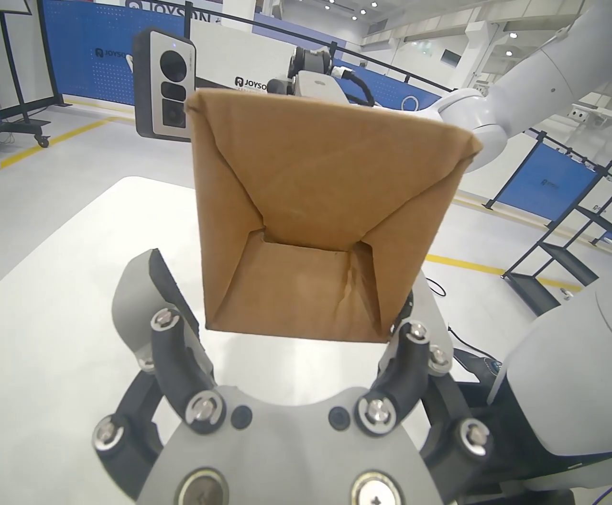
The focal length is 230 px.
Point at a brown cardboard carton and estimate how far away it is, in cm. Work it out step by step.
Position in the image: (322, 205)
Opposite edges: (197, 208), (436, 231)
Size in the image = sqrt((436 - 197)^2 + (231 - 208)^2) = 240 px
Real size ≈ 8.5 cm
Distance = focal length * real size / size in the image = 230 * 8.5 / 240 = 8.1 cm
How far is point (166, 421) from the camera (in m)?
0.225
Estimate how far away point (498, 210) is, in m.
3.241
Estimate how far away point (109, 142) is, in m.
1.984
